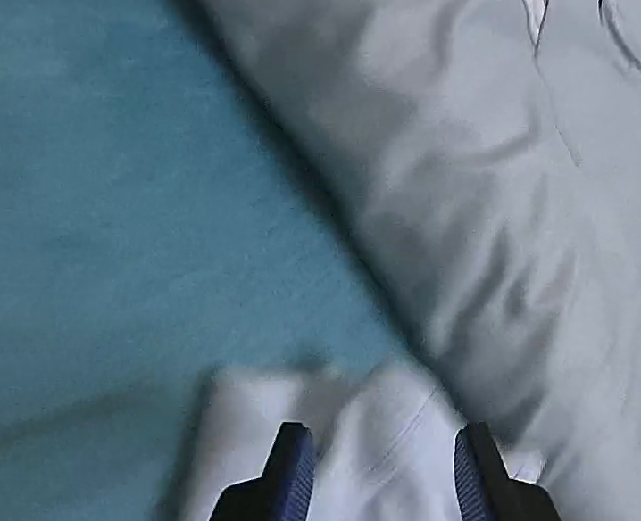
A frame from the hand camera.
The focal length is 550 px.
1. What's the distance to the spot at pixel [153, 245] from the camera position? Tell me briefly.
I'd say 0.158 m.
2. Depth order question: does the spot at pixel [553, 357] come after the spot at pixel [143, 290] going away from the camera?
Yes.
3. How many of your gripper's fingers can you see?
I can see two gripper fingers.
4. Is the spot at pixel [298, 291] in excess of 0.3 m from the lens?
No.
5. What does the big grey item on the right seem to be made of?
It seems to be made of soft, smooth fabric.
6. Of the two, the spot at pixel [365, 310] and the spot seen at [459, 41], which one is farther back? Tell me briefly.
The spot at pixel [365, 310] lies farther out.
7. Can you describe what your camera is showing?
A teal cloth-like surface fills the left, a puffy grey fabric item like a pillow or duvet lies on the right, and a pale piece of cloth sits at the bottom by my dark gripper fingers.
